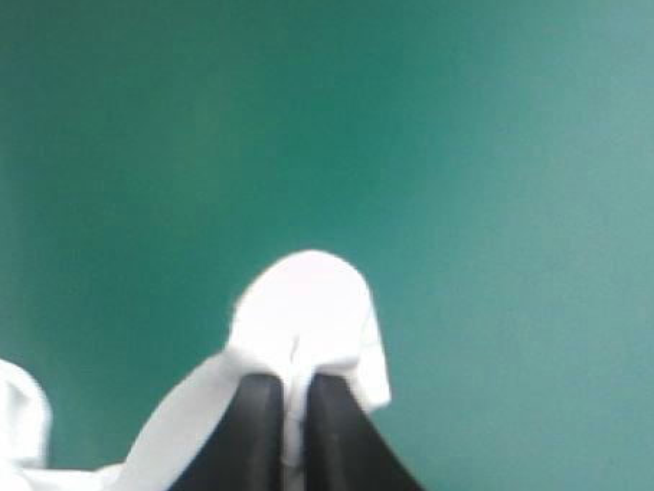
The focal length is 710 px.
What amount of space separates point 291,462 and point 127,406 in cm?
26.5

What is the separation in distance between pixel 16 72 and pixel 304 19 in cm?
18.6

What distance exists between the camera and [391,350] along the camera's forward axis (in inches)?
13.12

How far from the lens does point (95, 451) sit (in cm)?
34.7

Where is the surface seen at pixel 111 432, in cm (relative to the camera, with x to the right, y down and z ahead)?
(-10.6, 9.3, 34.9)

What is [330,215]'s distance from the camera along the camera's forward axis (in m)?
0.361

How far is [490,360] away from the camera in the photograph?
1.060 ft

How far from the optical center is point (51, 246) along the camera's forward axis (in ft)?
1.284

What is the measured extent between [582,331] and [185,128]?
23.0 cm

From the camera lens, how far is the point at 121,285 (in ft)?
1.228

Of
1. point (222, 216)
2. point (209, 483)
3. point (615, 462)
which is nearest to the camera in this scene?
point (209, 483)

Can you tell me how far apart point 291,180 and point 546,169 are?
125mm

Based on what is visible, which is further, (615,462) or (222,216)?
(222,216)

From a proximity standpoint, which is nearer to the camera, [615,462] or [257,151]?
[615,462]

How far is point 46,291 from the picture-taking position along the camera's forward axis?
0.383 meters

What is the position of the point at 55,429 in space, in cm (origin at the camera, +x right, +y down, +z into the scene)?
(-13.7, 9.3, 35.5)

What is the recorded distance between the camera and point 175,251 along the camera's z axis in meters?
0.374

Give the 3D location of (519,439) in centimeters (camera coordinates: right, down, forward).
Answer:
(8.1, 8.3, 31.1)

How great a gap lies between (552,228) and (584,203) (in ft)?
0.060

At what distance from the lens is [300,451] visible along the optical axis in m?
0.108

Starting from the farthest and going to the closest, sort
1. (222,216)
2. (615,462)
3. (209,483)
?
(222,216)
(615,462)
(209,483)

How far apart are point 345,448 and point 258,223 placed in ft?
0.922

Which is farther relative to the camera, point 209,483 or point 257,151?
point 257,151
